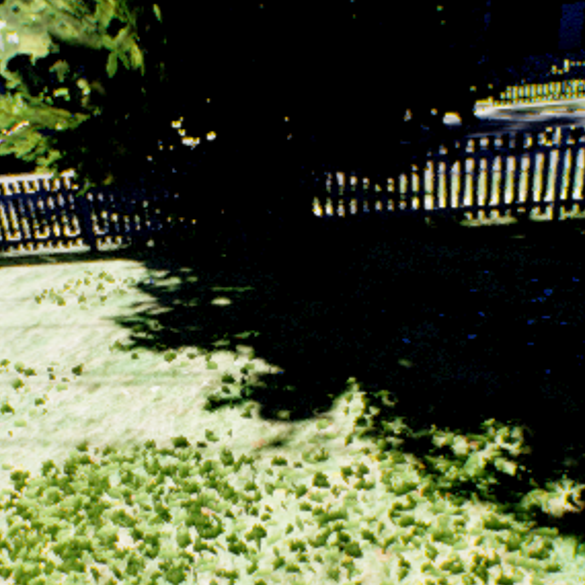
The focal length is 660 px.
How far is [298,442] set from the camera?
5.15 meters

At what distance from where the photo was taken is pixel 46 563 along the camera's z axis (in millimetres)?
3818

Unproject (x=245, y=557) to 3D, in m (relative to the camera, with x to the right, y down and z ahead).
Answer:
(-0.30, 1.65, 3.89)

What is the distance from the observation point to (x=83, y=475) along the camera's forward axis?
475 centimetres

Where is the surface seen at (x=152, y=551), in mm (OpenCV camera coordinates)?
(-886, 1647, 3918)

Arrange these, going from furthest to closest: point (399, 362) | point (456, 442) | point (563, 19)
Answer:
1. point (563, 19)
2. point (399, 362)
3. point (456, 442)

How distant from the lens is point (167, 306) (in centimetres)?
841

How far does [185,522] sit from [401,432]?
1821 millimetres

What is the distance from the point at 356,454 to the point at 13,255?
9.05 metres

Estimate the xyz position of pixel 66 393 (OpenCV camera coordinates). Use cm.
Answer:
(-226, 102, 624)

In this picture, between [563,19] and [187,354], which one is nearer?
[187,354]

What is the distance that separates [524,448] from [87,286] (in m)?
6.75

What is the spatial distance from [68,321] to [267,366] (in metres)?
3.15

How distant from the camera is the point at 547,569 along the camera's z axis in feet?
12.2

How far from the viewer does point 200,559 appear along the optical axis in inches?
151

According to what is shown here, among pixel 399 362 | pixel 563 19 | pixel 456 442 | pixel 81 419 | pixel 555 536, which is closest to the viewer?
pixel 555 536

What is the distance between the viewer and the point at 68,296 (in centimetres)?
917

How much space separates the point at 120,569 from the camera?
3842mm

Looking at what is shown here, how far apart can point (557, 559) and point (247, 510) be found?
188cm

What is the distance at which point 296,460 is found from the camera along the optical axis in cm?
490

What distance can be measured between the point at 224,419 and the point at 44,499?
1671 millimetres

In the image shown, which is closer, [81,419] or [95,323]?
[81,419]

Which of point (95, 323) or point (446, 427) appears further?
point (95, 323)
